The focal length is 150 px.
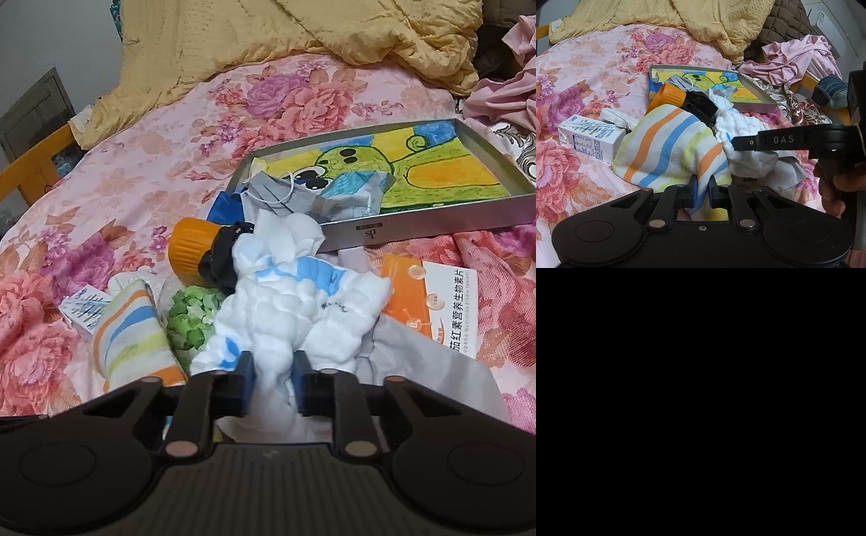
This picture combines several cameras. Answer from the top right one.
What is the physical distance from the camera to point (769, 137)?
4.93 inches

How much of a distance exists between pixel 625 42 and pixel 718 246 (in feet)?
2.178

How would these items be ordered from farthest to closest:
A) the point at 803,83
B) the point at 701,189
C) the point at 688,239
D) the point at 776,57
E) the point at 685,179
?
the point at 776,57 → the point at 803,83 → the point at 685,179 → the point at 701,189 → the point at 688,239

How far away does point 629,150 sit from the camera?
0.533ft

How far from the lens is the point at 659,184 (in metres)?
0.157

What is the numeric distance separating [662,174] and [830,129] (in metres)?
0.159

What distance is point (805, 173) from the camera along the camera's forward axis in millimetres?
261

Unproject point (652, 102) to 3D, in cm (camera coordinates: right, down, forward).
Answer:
(-8.8, -6.9, 25.3)

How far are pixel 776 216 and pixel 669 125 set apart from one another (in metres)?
0.136

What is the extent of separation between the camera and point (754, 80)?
1.737 feet

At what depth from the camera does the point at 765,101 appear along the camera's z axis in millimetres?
466

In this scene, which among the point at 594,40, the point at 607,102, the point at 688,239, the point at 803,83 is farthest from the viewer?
the point at 803,83

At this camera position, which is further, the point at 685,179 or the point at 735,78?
the point at 735,78

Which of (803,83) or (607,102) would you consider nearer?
(607,102)

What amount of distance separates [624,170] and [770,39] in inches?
33.33

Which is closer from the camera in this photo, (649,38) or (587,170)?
(587,170)

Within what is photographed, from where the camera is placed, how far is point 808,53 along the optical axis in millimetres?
469

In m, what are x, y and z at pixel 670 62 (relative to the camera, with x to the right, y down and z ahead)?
(-0.126, -0.308, 0.536)

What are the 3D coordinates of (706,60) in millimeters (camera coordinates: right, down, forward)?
(14, -363, 619)

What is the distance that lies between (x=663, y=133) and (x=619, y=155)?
6.5 cm

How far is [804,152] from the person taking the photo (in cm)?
29.8

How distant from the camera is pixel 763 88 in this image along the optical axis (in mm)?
556

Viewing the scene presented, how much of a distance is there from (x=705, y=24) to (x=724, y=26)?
0.573 ft
